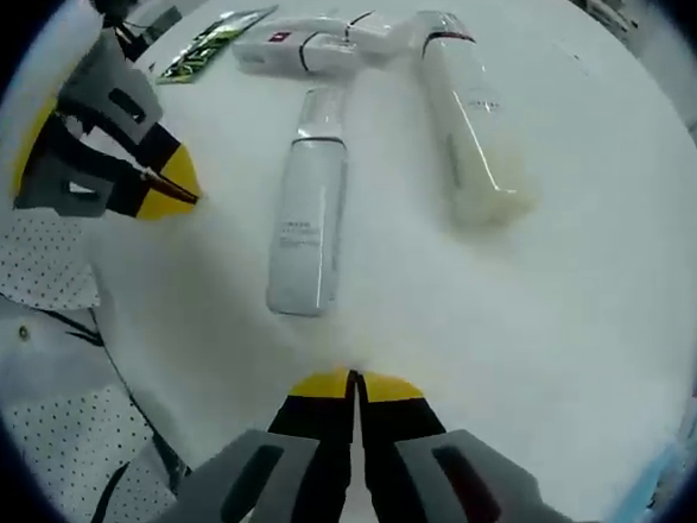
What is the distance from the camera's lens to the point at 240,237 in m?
0.142

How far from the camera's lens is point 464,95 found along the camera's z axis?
100mm

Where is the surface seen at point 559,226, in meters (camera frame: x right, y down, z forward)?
(0.135, -0.023, 0.117)

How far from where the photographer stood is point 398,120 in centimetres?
13.9

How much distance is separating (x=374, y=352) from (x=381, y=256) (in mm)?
50

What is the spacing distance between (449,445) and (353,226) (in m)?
0.111

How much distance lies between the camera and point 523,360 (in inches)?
4.39

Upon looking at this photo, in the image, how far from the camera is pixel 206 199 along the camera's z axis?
0.150 metres

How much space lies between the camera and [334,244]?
0.368ft

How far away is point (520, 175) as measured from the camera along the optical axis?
9.1 cm

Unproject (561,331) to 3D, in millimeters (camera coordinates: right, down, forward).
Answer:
(131, 43, 110)

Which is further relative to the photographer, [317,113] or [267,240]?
[267,240]

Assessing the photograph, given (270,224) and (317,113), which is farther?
(270,224)

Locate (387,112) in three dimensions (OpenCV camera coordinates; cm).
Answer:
(2.5, -9.7, 14.1)

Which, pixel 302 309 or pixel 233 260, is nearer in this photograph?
pixel 302 309

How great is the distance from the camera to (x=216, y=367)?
0.439 ft

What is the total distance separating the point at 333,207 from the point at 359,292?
46 millimetres

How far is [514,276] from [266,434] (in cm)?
14.0

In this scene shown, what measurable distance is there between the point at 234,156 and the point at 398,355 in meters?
0.164

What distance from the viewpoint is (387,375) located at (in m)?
0.121

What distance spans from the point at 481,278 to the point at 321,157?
10.3 centimetres
